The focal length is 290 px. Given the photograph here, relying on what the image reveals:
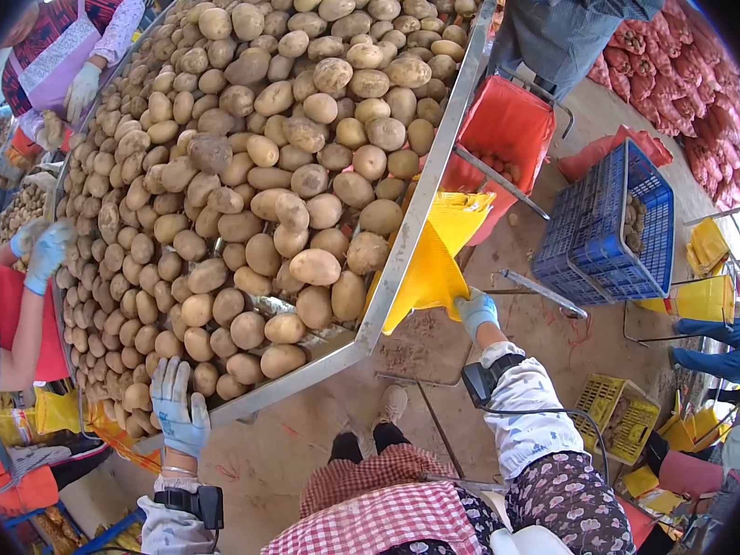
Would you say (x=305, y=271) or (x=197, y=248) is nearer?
(x=305, y=271)

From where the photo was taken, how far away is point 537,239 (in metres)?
1.172

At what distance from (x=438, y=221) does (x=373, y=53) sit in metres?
0.332

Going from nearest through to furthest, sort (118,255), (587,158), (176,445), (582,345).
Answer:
(176,445) < (118,255) < (587,158) < (582,345)

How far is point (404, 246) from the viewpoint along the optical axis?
332 mm

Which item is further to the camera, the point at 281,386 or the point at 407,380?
the point at 407,380

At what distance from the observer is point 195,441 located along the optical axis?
0.306 m

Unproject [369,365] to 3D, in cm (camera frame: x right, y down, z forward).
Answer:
(0.0, 35.3, 110.3)

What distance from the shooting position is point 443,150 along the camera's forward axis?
338 mm

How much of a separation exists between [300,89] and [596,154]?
1.316 metres

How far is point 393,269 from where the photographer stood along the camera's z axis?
0.333 meters

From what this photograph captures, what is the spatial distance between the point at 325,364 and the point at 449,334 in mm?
902

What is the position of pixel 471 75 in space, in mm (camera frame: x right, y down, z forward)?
(161, -316, 340)

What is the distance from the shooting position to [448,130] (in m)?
0.338

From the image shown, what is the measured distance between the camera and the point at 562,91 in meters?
0.772

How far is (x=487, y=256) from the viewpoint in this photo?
115.3 centimetres

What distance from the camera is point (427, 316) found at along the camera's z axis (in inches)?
44.40

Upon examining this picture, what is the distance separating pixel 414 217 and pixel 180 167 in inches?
13.55

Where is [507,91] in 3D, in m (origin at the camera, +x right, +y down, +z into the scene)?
(0.348, -0.468, 0.538)

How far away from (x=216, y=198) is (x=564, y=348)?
4.715ft

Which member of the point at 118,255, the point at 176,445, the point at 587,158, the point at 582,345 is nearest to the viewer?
the point at 176,445

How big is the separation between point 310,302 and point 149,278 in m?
0.289

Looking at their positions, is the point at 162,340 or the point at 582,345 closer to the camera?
the point at 162,340
